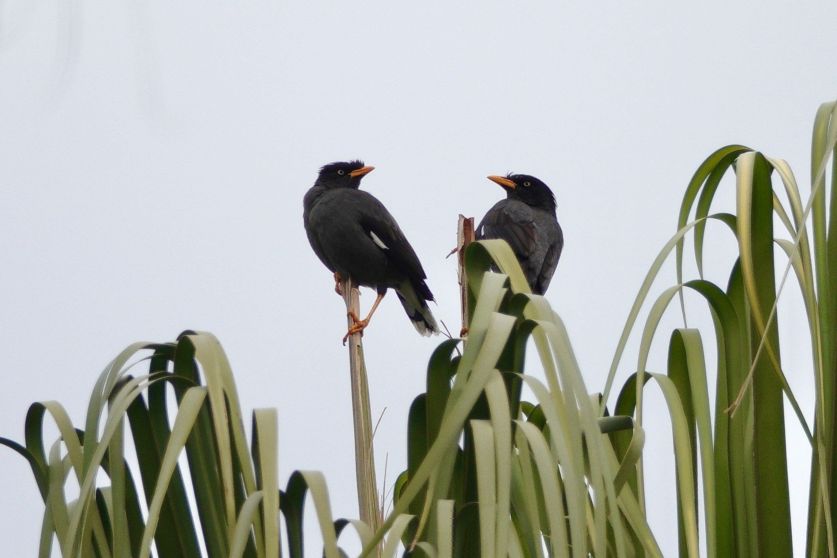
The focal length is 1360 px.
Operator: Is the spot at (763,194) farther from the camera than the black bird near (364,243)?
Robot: no
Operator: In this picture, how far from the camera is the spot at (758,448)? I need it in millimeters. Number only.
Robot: 823
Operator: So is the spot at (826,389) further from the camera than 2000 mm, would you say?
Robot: no
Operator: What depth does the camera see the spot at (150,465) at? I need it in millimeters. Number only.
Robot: 879
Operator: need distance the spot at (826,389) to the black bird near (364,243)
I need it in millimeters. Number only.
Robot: 849
